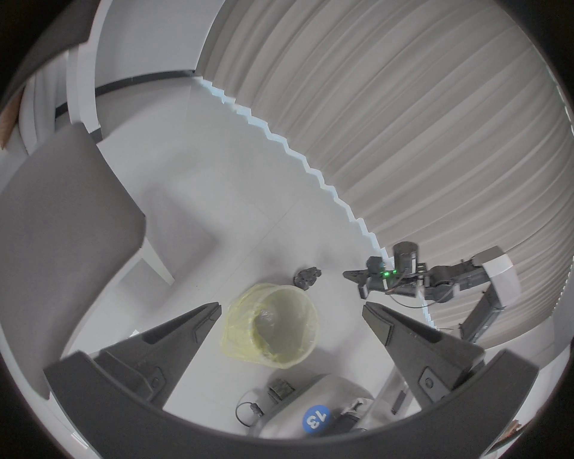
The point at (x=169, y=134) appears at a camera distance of 0.688m.
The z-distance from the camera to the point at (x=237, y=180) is 0.816m.
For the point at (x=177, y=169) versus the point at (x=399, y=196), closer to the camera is the point at (x=177, y=169).
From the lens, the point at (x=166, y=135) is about 0.674m away.
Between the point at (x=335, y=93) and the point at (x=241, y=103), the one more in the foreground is the point at (x=335, y=93).
